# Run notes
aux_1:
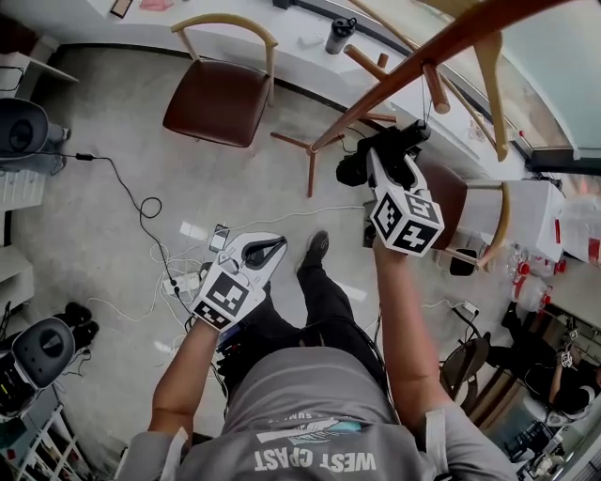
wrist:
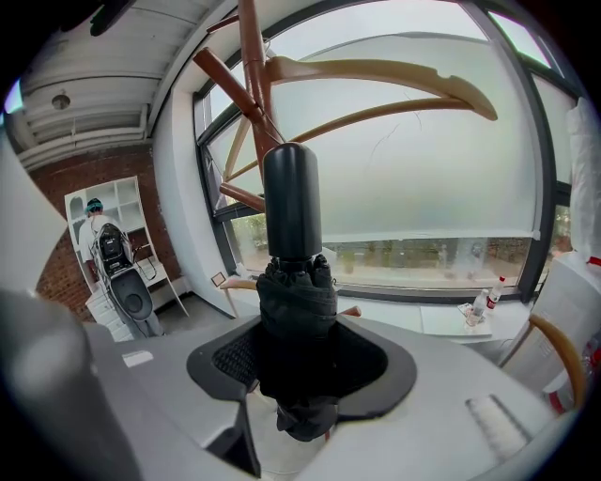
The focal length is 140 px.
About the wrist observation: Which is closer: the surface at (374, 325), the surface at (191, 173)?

the surface at (374, 325)

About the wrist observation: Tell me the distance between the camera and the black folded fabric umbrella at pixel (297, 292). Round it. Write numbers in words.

eight centimetres

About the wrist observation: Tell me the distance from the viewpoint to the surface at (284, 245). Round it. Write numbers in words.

nine centimetres

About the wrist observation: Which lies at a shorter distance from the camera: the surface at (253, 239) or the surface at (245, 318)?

the surface at (245, 318)

